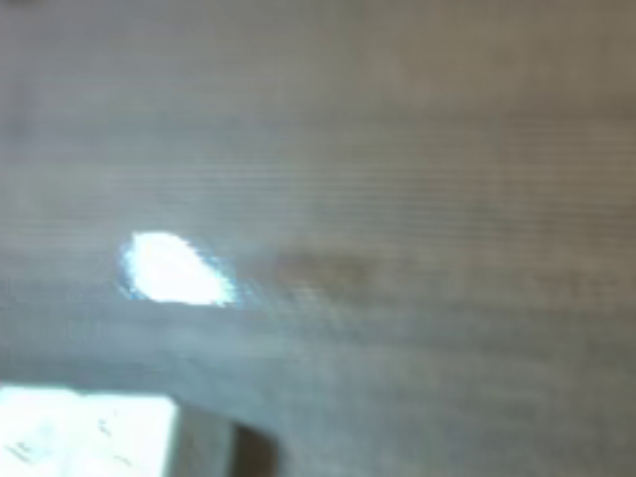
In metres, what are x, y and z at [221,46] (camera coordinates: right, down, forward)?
(-0.031, -0.063, 0.303)

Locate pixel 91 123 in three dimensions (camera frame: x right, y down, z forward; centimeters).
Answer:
(-7.6, -3.9, 31.6)

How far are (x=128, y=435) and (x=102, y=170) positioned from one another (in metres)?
0.111

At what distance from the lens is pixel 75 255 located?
29.5cm

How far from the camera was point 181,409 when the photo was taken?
227 mm

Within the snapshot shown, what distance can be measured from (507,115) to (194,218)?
4.03 inches

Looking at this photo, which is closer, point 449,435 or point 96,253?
point 449,435

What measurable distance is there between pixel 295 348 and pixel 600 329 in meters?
0.086

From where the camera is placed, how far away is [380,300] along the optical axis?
0.789 ft

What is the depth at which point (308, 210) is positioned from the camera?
26.2 centimetres

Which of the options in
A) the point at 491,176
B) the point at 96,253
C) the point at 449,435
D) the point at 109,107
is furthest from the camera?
the point at 109,107

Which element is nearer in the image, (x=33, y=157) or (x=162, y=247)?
(x=162, y=247)

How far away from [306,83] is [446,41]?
0.047 m

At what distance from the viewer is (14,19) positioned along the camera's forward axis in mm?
355

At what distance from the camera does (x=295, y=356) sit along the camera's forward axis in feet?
0.805

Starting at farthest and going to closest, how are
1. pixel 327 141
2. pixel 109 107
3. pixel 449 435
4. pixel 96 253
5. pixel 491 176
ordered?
pixel 109 107
pixel 96 253
pixel 327 141
pixel 491 176
pixel 449 435

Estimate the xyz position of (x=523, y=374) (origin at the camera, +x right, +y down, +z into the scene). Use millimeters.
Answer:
(53, 35, 214)

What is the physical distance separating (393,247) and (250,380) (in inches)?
2.20

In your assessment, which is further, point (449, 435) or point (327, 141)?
point (327, 141)

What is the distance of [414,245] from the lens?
242 mm

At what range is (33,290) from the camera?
298 mm

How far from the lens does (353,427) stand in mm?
229

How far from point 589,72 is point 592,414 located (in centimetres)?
9.7
